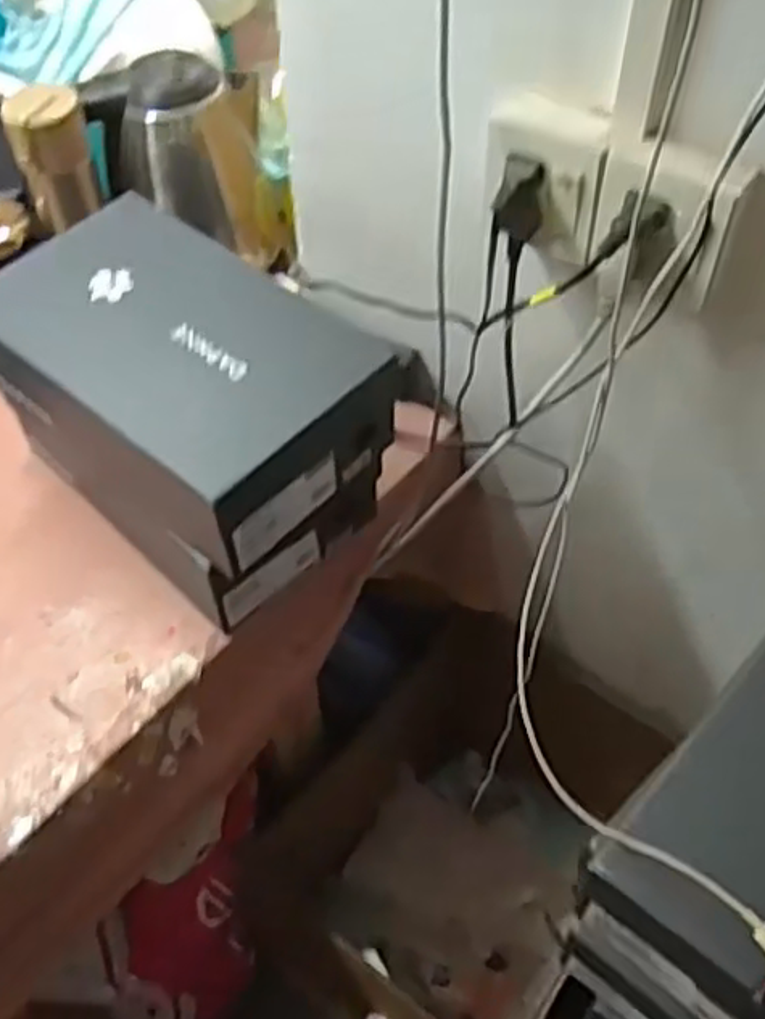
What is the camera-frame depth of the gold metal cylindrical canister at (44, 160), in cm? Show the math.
Opposite edges: (29, 86), (79, 223)
Actual span parallel to the image plane ≈ 12.8 cm
Span in the image = √((79 - 29)² + (223 - 86)²) = 146 px
Focal length ≈ 960 px
Distance from the camera = focal length × actual span / span in the image = 960 × 12.8 / 146 = 84.2 cm
